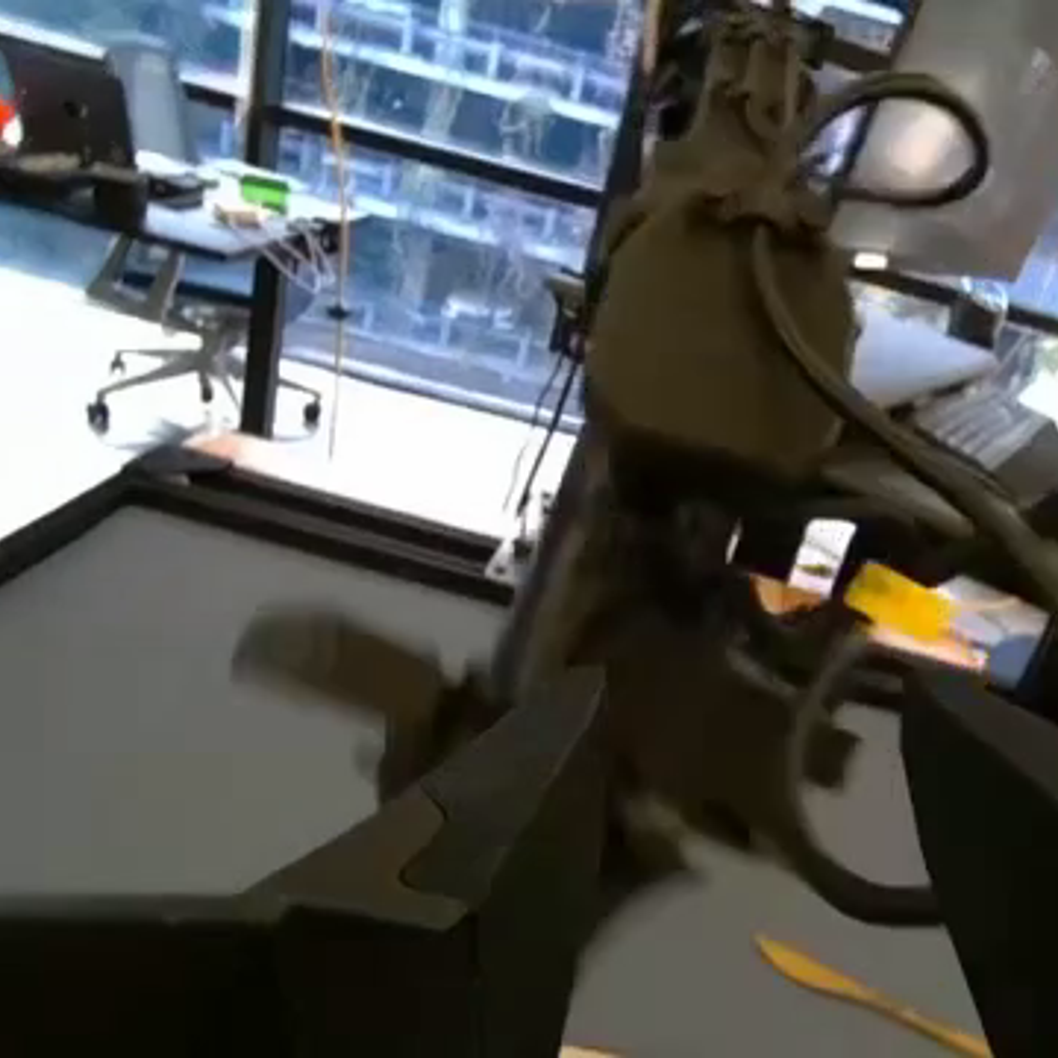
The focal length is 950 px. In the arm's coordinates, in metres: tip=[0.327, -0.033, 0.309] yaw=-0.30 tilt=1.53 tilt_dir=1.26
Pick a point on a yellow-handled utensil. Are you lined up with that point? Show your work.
Yellow-handled utensil: pixel (794, 965)
Going straight down, the gripper lands: below the image
Offset right in the image ≈ 0.143 m
Offset up in the image ≈ 0.275 m
Image right, in the arm's axes = (cos(yaw), sin(yaw)) = (cos(-0.30), sin(-0.30)) = (0.955, -0.296)
Image up, in the arm's axes = (-sin(yaw), cos(yaw)) = (0.296, 0.955)
Move = offset right · image right + offset up · image up = 0.143 · (0.955, -0.296) + 0.275 · (0.296, 0.955) = (0.218, 0.220) m
Target = tip + move = (0.327, -0.033) + (0.218, 0.220) = (0.545, 0.187) m
Distance to move = √(0.218² + 0.220²) = 0.310 m
Lined up (within 0.02 m)? 0.310 ≥ 0.02, so no
